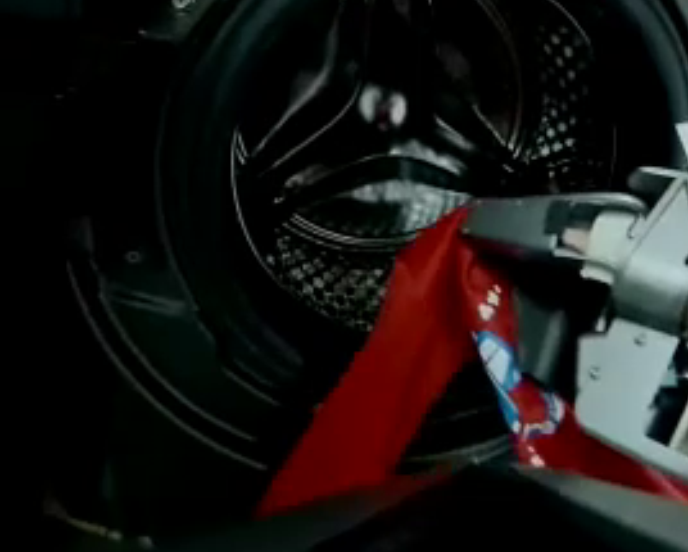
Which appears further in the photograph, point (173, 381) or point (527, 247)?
point (173, 381)

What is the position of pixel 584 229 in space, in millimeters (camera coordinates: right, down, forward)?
(98, -20, 138)

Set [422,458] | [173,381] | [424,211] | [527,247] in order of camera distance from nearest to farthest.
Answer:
1. [527,247]
2. [173,381]
3. [422,458]
4. [424,211]

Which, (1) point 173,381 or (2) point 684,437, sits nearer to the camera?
(2) point 684,437

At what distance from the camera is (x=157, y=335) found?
244mm

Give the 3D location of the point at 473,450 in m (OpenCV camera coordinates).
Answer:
(0.118, 0.174, 0.346)

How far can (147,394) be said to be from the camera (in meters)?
0.253

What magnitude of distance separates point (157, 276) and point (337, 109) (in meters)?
0.439

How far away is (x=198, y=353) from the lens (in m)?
0.256

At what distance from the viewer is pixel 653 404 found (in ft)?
0.353

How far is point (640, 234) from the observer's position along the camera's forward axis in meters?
0.108

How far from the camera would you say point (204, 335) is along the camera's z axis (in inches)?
9.90

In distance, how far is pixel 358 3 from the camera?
506 mm

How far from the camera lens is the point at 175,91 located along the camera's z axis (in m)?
0.180

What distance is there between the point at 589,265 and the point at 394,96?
54.1cm

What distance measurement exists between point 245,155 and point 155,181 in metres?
0.433

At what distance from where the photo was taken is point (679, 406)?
0.104m

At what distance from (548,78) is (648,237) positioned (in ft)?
1.740

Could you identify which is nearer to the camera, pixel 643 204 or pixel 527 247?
pixel 643 204

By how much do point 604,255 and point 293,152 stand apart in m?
0.555

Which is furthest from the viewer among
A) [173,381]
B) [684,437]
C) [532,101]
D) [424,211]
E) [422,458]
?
[424,211]

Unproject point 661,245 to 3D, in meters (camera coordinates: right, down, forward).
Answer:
(0.107, -0.011, 0.103)

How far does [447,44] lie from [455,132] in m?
0.144
